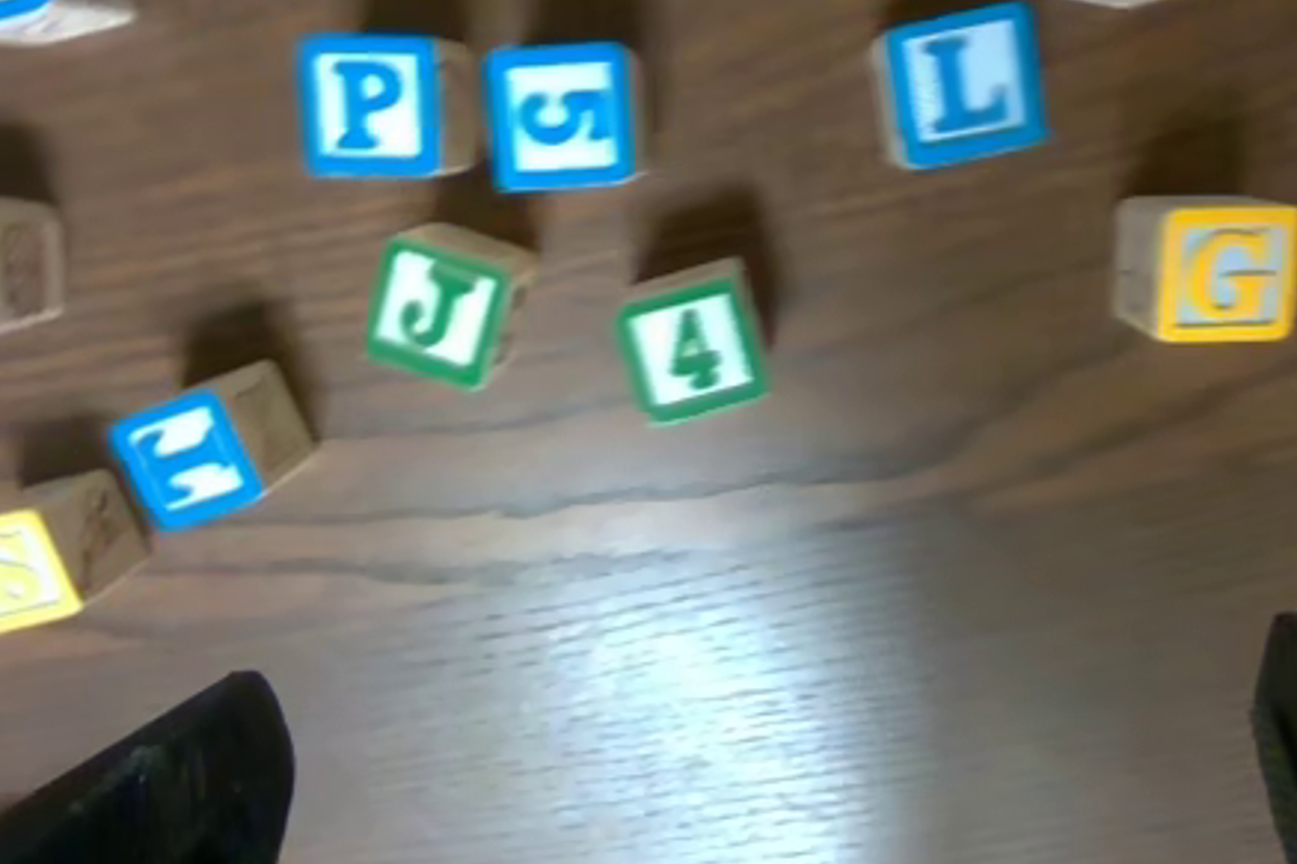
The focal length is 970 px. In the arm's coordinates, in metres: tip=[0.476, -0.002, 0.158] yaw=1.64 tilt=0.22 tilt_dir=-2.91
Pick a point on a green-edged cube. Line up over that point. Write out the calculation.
Green-edged cube: pixel (684, 322)
Where the gripper would land: (762, 404)
Offset right in the image ≈ -0.018 m
Offset up in the image ≈ 0.019 m
Image right, in the arm's axes = (cos(yaw), sin(yaw)) = (cos(1.64), sin(1.64)) = (-0.069, 0.998)
Image up, in the arm's axes = (-sin(yaw), cos(yaw)) = (-0.998, -0.069)
Move = offset right * image right + offset up * image up = -0.018 * (-0.069, 0.998) + 0.019 * (-0.998, -0.069) = (-0.018, -0.019) m
Target = tip + move = (0.476, -0.002) + (-0.018, -0.019) = (0.458, -0.021) m
Distance to move = sqrt((-0.018)^2 + (-0.019)^2) = 0.026 m
Lined up to begin with (within 0.02 m)? 0.026 >= 0.02, so no
